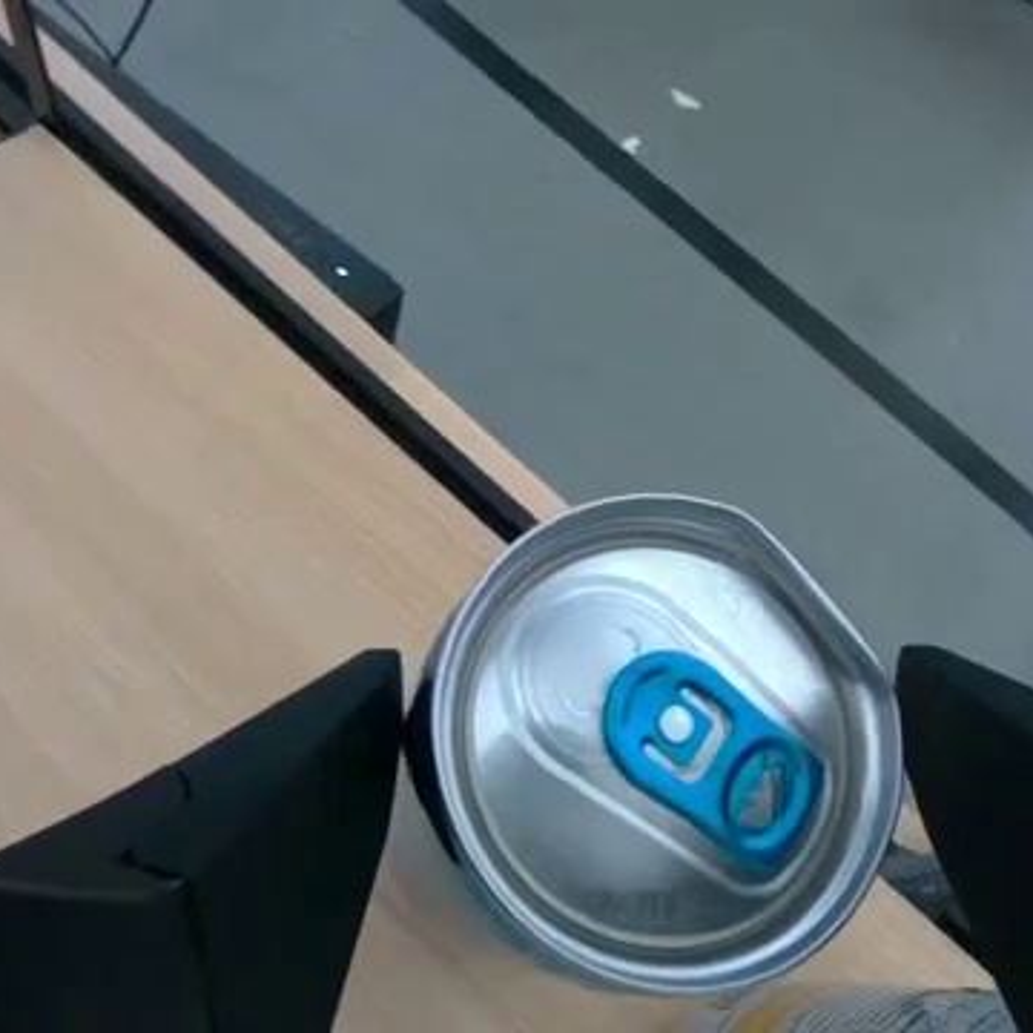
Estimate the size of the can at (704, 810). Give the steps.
Actual span ≈ 5.6 cm
Endpoints: (495, 562), (818, 946)
Apparent span = √((818 - 495)² + (946 - 562)²) = 502 px
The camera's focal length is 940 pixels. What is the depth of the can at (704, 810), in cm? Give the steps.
Distance from the camera = focal length × actual span / apparent span = 940 × 5.6 / 502 = 10.5 cm
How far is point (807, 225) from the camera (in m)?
1.64
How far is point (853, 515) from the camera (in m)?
1.41
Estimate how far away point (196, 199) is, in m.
0.31
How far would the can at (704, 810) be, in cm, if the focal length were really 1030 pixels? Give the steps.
Distance from the camera = focal length × actual span / apparent span = 1030 × 5.6 / 502 = 11.5 cm
